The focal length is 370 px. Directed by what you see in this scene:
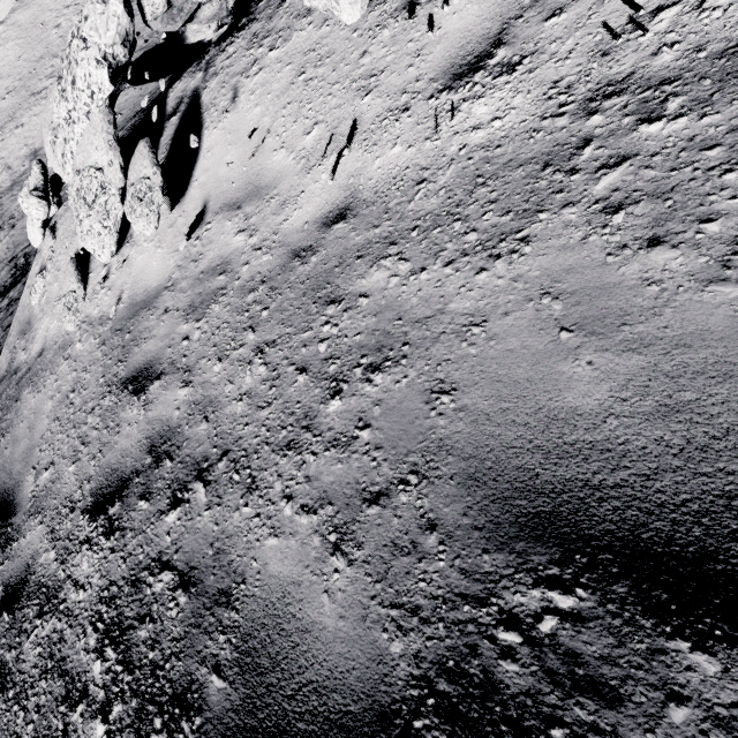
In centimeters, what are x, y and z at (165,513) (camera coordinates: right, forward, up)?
(-132, 238, -94)

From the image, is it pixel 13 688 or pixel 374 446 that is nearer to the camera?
pixel 374 446

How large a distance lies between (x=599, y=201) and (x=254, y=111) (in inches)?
148

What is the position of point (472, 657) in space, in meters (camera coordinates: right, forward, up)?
(0.35, 1.25, -0.98)

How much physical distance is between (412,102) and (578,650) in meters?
3.29

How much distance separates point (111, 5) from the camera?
4.11 m

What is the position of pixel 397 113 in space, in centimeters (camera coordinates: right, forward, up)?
(21, 280, 194)

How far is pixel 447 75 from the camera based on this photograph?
2.63m

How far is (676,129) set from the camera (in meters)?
1.70

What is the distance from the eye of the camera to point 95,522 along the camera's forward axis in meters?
2.76

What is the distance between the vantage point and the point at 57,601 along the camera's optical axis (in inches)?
104

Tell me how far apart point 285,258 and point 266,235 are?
0.46 m

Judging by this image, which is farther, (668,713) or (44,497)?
(44,497)

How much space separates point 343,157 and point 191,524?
2887 mm

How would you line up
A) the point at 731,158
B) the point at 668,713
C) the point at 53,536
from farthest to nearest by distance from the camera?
the point at 53,536, the point at 731,158, the point at 668,713

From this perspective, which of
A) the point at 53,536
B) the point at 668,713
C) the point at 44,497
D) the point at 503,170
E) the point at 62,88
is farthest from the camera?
the point at 62,88

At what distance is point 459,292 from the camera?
1.94m

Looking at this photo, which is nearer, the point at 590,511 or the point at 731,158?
the point at 590,511

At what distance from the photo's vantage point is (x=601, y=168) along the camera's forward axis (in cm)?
182

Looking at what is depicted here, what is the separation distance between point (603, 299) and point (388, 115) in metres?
2.27

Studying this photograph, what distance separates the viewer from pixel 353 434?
1.90m

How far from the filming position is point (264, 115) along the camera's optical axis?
12.5 feet

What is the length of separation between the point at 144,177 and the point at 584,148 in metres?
4.08
